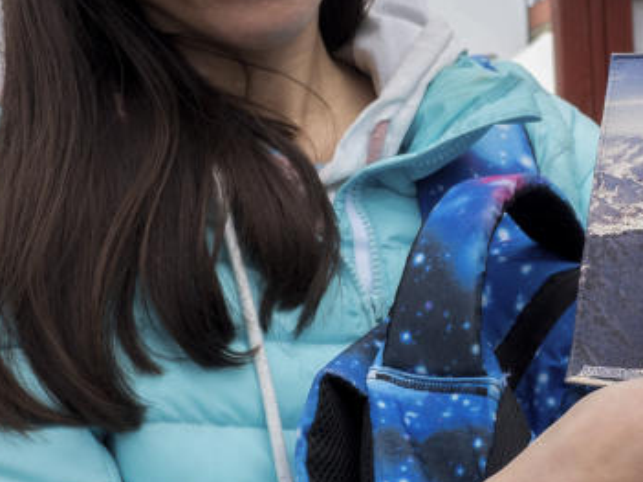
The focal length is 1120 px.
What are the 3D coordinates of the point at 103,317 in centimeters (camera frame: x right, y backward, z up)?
(-21, -116, -7)

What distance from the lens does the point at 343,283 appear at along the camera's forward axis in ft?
4.05

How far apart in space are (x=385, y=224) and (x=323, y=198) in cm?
8

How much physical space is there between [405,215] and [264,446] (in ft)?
1.03

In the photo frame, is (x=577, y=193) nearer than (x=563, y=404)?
No

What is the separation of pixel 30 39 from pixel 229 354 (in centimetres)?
48

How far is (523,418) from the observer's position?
3.33ft

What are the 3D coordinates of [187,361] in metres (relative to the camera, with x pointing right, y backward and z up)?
(-0.13, -1.18, -0.12)

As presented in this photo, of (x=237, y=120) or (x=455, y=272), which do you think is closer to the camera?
(x=455, y=272)

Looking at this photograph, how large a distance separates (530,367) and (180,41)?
23.5 inches

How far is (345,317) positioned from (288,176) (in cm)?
18

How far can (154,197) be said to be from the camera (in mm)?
1225

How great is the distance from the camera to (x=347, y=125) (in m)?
1.49

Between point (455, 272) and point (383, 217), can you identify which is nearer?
point (455, 272)

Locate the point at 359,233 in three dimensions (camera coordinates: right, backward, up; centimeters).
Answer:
(4, -127, 1)

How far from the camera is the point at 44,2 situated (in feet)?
4.47

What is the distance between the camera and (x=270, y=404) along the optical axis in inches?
45.0

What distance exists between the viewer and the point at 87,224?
1.20 m

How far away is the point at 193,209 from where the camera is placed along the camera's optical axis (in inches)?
48.1

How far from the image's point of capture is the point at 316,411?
1.03 m

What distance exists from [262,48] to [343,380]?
51 cm
